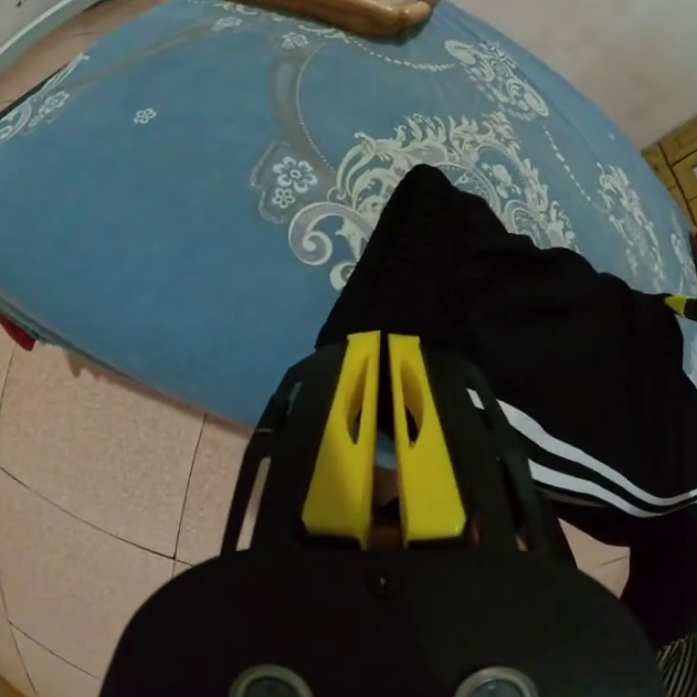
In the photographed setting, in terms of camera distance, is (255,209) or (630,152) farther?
(630,152)

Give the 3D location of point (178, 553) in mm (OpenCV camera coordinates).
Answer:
(-518, 592, 721)

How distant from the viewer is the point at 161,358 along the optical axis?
247 millimetres

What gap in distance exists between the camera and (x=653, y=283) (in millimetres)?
511

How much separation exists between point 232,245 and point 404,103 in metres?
0.353

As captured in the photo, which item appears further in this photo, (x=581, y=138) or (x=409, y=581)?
(x=581, y=138)

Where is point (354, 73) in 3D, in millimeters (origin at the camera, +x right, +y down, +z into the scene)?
(-5, -424, 370)

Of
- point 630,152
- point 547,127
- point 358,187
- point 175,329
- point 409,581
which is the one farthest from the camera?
point 630,152

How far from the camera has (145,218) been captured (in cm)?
25.6

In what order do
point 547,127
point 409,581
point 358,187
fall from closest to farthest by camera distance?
1. point 409,581
2. point 358,187
3. point 547,127

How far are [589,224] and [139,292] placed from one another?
71.2 cm

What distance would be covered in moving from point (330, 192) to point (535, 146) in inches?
18.48

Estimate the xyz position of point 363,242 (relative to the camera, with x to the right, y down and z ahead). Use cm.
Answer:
(1.4, -10.3, 29.0)

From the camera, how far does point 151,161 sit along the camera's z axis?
26.5 cm

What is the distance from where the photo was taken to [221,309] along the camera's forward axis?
26.0 centimetres

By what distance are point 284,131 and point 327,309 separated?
23.4 centimetres

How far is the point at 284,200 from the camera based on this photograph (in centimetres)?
29.5

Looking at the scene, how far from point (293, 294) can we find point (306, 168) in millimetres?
153

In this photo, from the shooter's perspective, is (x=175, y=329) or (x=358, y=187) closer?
(x=175, y=329)

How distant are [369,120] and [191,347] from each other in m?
0.357

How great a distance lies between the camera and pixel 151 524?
2.350 ft

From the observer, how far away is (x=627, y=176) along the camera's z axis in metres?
0.596

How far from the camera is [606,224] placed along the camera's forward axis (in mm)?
483
